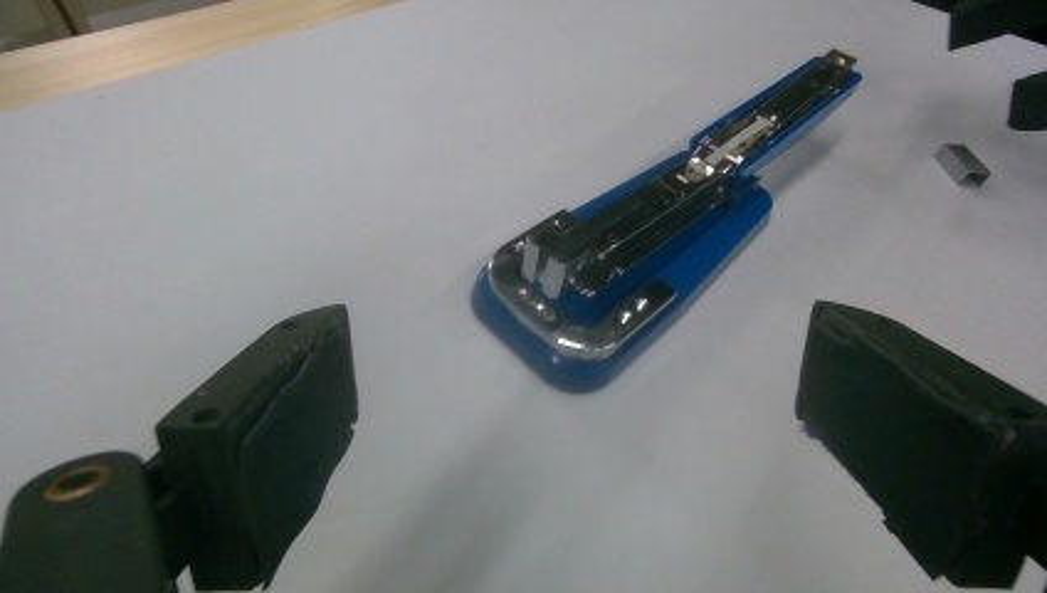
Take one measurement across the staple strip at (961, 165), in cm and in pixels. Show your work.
Physical span: about 2.7 cm
Endpoints: (941, 145), (979, 183)
Apparent span = sqrt((979 - 941)^2 + (183 - 145)^2) = 54 px
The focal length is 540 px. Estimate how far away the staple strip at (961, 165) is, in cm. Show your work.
Depth = focal length * physical span / apparent span = 540 * 2.7 / 54 = 27.0 cm
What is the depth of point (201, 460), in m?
0.061
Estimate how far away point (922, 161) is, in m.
0.277
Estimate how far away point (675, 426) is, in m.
0.166
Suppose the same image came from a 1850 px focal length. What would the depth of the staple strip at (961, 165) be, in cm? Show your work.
Depth = focal length * physical span / apparent span = 1850 * 2.7 / 54 = 92.5 cm
